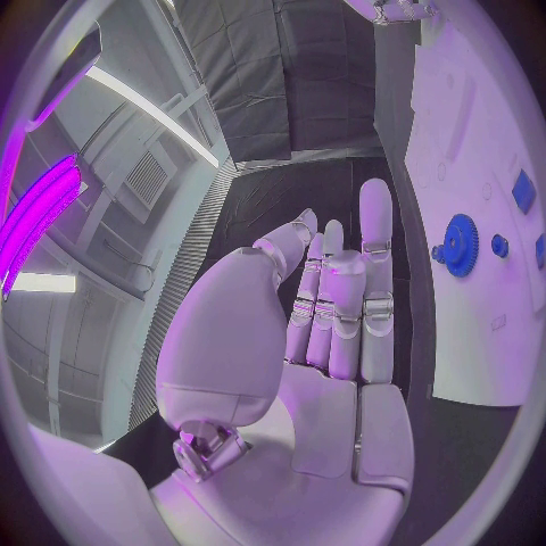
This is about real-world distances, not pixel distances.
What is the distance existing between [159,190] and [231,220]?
1.292 meters

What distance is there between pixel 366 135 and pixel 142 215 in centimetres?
227.6

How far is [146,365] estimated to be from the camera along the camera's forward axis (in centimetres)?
101.2

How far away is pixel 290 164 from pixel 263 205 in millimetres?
367

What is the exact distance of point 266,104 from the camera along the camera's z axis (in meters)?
0.760

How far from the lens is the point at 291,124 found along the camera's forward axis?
862mm

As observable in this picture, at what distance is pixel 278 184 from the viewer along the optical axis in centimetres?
106.6

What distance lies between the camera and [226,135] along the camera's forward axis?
1.019 m

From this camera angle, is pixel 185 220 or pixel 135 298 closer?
pixel 135 298

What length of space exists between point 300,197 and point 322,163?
11.76 inches

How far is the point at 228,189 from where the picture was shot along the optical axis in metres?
1.335

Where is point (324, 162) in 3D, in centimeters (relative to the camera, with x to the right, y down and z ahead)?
(35.4, -64.7, 96.7)

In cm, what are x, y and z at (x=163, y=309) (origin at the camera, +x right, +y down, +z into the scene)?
(-99.7, 25.1, 115.6)

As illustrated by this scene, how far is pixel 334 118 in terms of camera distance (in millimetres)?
736

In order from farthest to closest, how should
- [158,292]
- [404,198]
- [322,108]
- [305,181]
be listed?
[158,292], [305,181], [322,108], [404,198]

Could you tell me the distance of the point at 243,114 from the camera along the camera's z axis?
2.777 ft

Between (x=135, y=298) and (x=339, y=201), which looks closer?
(x=339, y=201)

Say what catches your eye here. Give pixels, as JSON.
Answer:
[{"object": "board", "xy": [477, 138]}, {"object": "gear", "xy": [461, 245]}]
